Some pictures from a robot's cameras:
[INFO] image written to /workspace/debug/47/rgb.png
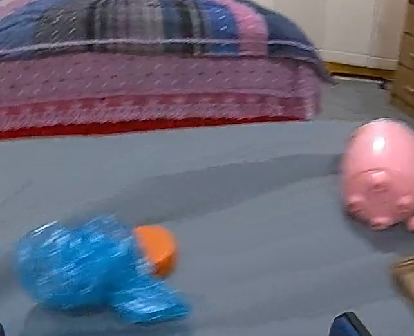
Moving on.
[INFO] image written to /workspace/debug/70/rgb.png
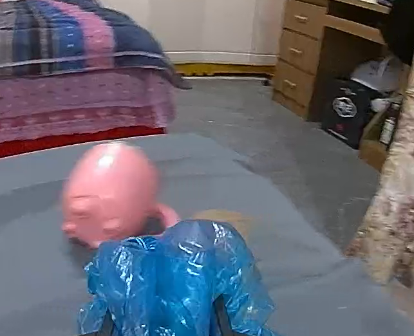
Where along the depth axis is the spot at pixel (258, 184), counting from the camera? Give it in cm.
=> 45.5 centimeters
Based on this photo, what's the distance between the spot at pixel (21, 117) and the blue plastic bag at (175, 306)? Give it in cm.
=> 114.7 centimeters
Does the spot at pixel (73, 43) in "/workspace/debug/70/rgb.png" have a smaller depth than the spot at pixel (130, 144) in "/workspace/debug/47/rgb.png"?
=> nope
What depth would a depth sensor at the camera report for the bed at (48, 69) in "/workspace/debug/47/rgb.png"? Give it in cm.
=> 105.8 centimeters
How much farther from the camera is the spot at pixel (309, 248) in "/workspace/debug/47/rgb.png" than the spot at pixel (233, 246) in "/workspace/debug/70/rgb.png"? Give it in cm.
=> 16.2 centimeters
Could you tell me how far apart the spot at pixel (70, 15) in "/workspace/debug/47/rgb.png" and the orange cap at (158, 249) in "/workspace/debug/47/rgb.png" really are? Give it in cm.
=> 107.0 centimeters
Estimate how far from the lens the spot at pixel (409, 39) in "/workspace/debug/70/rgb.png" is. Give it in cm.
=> 135.2 centimeters
